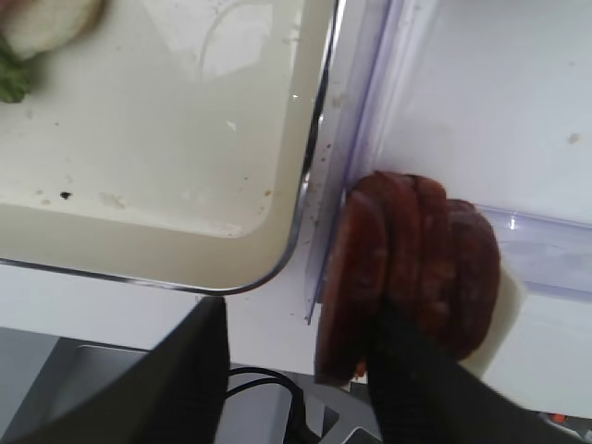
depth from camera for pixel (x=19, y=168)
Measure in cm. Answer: 17.3 cm
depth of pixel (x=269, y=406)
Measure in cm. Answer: 41.7 cm
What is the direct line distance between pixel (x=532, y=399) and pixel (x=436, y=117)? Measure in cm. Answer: 15.7 cm
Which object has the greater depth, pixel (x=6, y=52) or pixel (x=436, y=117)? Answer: pixel (x=436, y=117)
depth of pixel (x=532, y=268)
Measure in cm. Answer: 18.9 cm
